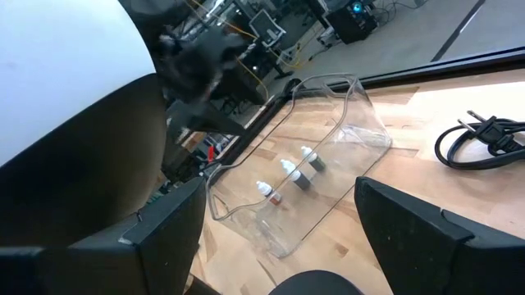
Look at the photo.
Lateral shift needed to align the end effector with the white cap at 263,187?
8 millimeters to the left
Tell me whether the jaws would still fall short of the white cap at 263,187 once pushed 100 millimeters along their axis. Return a boolean.
true
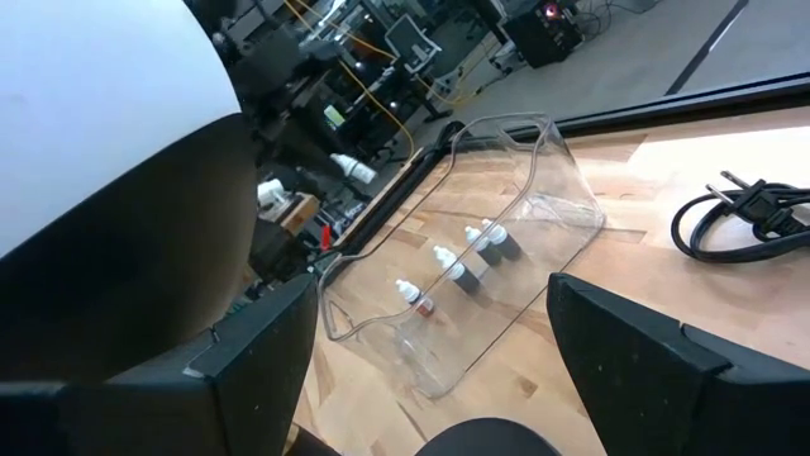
Lateral shift needed to align the end effector with the bottle at 504,242?
88 millimeters to the right
Tell me whether the jaws would still fall short of the bottle at 504,242 once pushed 100 millimeters along their axis. Return a boolean.
true
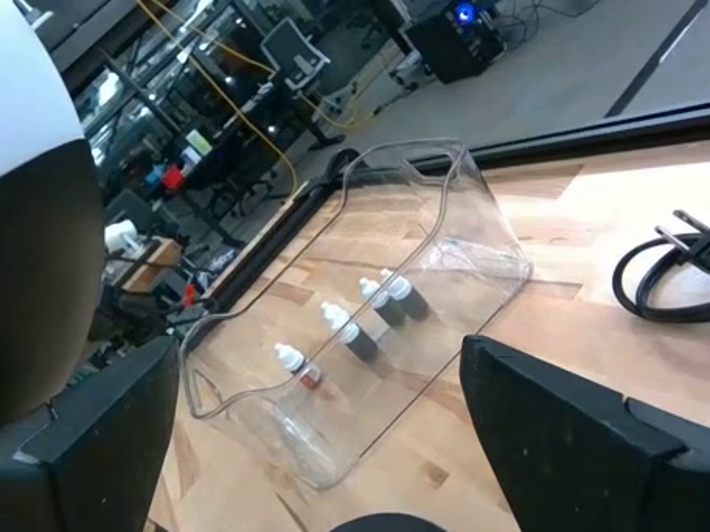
Lateral shift needed to align the end effector with the bottle at 359,343?
52 millimeters to the right
Tell me whether the jaws would still fall short of the bottle at 359,343 once pushed 400 millimeters along their axis. Return a boolean.
false
